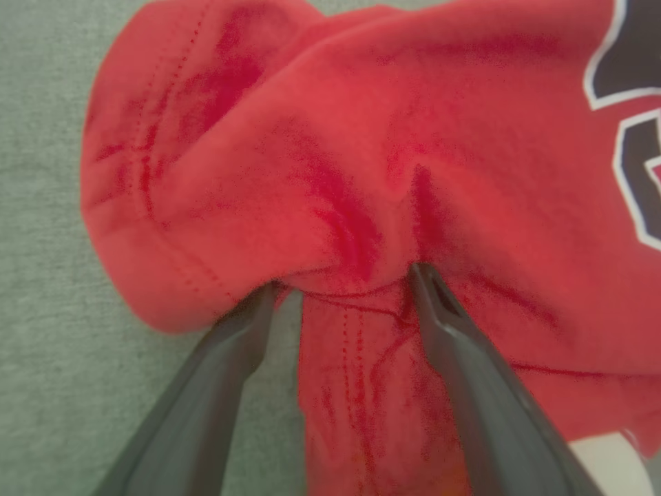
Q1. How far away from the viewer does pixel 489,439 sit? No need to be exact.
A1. 2 in

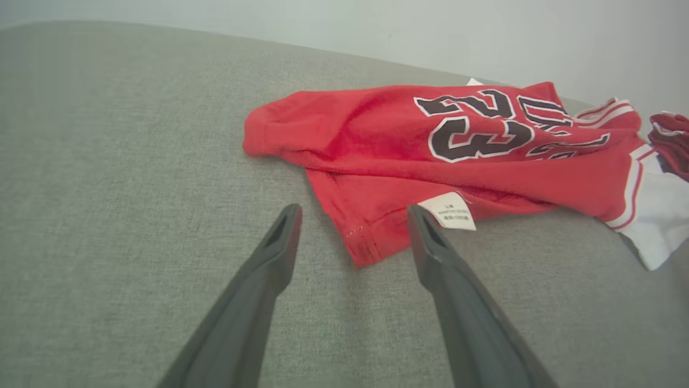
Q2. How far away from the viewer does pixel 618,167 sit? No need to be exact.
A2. 9 in

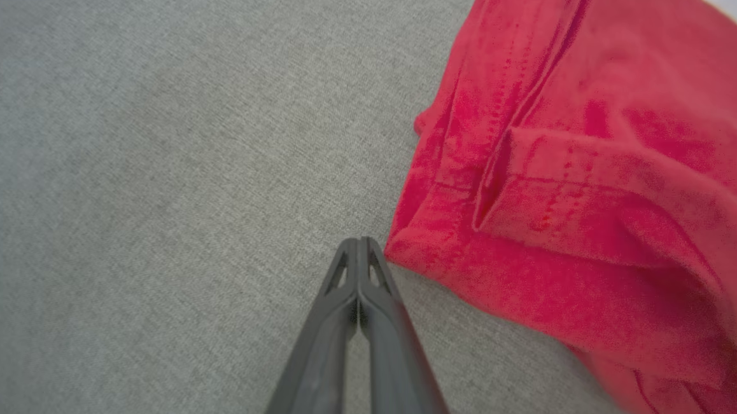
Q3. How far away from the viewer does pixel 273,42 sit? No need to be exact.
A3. 6 in

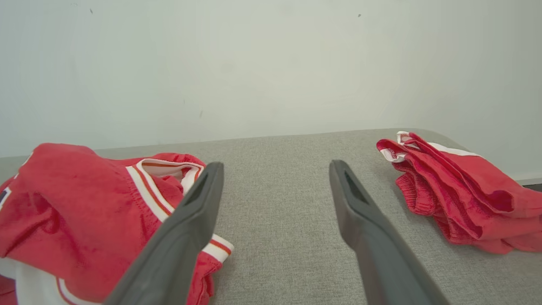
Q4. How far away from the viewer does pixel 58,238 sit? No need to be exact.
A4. 7 in

